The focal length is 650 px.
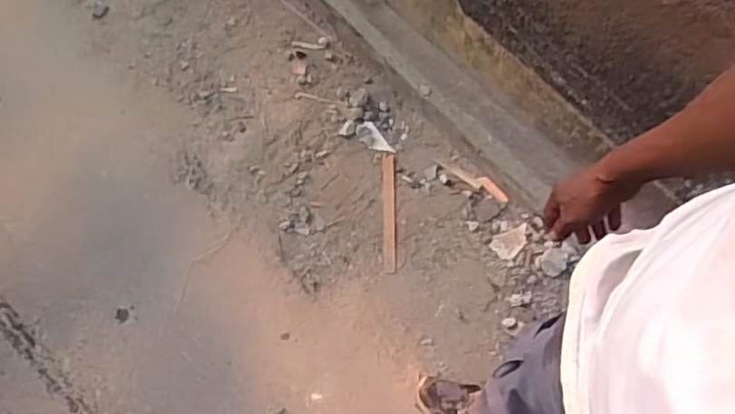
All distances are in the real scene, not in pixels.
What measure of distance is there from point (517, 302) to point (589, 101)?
47.6cm

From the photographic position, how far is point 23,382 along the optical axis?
1379 millimetres

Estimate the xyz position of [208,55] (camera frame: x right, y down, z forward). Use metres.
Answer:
(-0.427, -0.405, 1.745)

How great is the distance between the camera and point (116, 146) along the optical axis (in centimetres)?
158.3

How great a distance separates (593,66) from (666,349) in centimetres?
89.1

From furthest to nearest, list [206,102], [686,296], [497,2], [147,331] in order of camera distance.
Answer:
[206,102] > [147,331] > [497,2] > [686,296]

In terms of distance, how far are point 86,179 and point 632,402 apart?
1.389 metres

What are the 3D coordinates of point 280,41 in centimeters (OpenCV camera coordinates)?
(-23.5, -44.9, 176.7)

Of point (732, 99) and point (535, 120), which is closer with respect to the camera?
point (732, 99)

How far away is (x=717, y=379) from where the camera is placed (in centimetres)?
33.6

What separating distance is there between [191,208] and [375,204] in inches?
17.19

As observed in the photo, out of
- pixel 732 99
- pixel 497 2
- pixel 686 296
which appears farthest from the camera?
pixel 497 2

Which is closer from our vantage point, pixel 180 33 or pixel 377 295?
pixel 377 295

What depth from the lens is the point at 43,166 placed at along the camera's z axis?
5.037 feet

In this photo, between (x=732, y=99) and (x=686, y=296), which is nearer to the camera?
(x=686, y=296)

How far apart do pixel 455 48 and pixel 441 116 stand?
182mm

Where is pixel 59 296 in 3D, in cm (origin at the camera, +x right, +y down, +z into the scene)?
(-67.7, 19.6, 143.2)

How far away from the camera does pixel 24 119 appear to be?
1634mm

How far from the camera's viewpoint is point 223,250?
150.5cm

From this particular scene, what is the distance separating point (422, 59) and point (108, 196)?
0.805 meters

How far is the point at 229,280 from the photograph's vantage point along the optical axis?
1.481 metres

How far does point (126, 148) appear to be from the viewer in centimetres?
158.1

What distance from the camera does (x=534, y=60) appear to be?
50.80 inches
